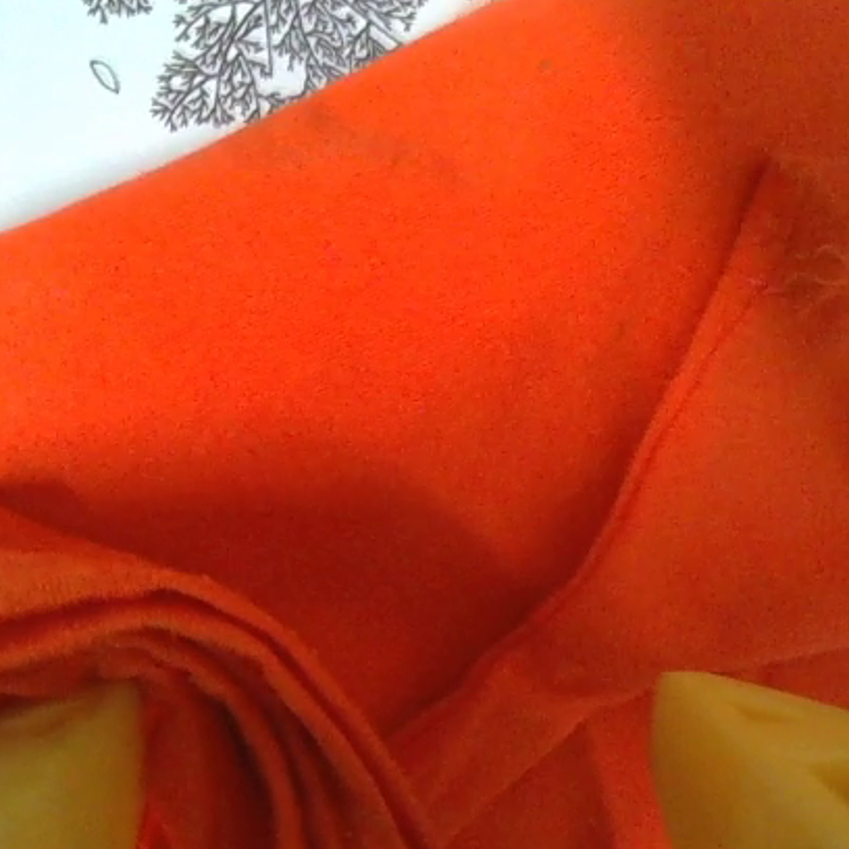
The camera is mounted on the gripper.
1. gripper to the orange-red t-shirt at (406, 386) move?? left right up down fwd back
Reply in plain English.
Should be 0.1 cm to the right, 2.5 cm up and 3.7 cm forward.
